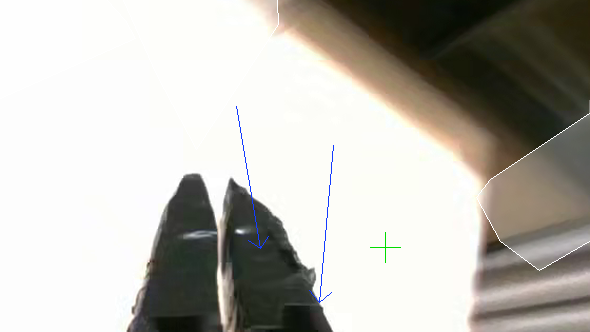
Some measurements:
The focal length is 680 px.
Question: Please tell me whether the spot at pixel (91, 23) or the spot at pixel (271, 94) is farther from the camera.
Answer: spot at pixel (271, 94)

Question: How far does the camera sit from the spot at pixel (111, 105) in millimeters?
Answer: 365

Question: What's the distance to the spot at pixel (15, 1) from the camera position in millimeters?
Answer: 345

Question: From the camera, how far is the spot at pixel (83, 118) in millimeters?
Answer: 352

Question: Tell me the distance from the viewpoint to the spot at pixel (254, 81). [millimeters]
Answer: 439

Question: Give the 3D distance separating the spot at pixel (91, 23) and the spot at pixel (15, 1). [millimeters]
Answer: 44

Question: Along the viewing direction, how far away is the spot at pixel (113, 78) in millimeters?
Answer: 371

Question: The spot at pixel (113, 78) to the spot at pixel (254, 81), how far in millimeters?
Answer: 101

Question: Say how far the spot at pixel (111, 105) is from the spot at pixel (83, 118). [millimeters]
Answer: 19

